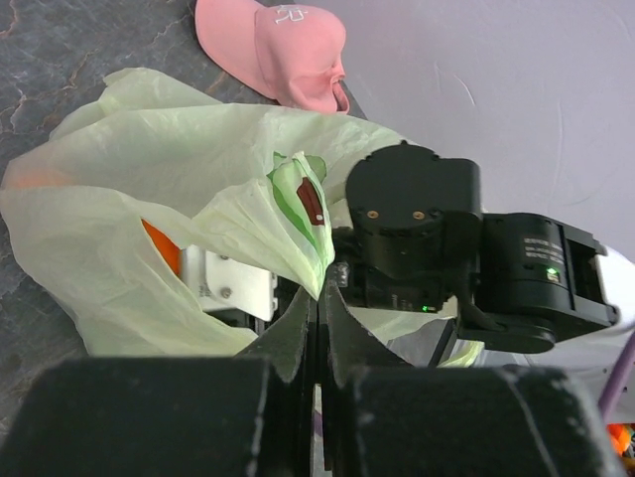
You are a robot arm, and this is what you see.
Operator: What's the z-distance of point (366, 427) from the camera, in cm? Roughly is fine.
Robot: about 3 cm
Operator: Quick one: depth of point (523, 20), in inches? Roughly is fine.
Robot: about 22 in
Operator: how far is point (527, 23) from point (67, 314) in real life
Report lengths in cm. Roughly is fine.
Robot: about 69 cm
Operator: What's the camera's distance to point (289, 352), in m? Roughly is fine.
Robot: about 0.08 m
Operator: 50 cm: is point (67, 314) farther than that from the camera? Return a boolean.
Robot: false
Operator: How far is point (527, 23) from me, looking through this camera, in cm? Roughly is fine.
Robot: about 57 cm
